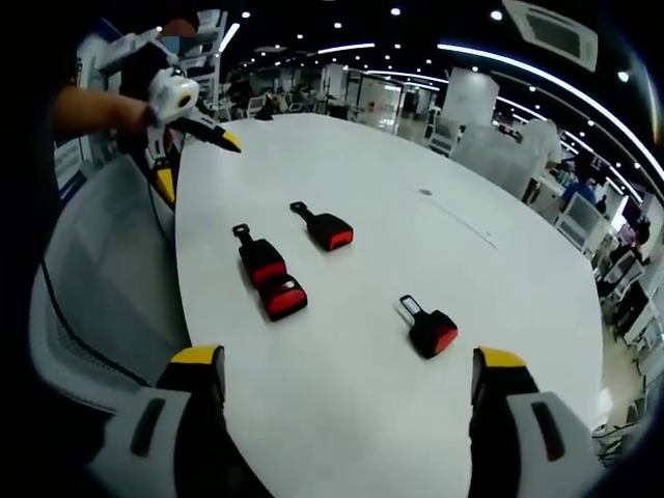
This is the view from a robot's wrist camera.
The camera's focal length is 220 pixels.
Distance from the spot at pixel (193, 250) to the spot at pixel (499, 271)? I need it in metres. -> Roughly 0.576 metres
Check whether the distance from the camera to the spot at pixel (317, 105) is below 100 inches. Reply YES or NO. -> NO
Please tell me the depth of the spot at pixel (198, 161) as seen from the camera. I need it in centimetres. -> Roughly 62.6 centimetres
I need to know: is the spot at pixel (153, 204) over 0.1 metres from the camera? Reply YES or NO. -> YES
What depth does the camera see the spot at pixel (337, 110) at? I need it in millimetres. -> Roughly 4198 millimetres
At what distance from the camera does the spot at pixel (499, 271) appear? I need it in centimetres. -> Roughly 36.3 centimetres
